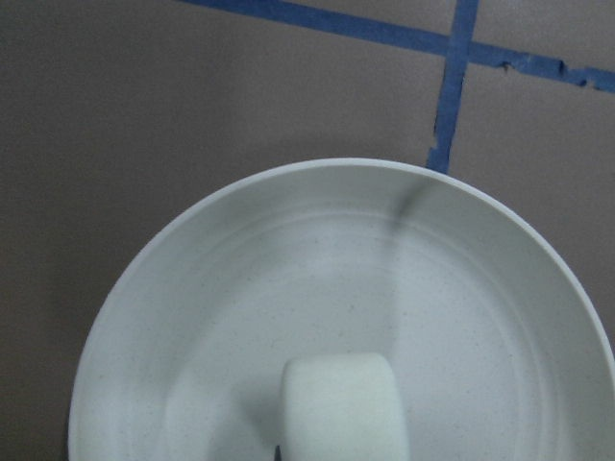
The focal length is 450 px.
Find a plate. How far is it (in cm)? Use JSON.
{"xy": [333, 254], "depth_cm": 19.0}
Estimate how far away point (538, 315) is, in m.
0.182
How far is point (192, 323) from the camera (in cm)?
18.3
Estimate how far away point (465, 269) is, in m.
0.190
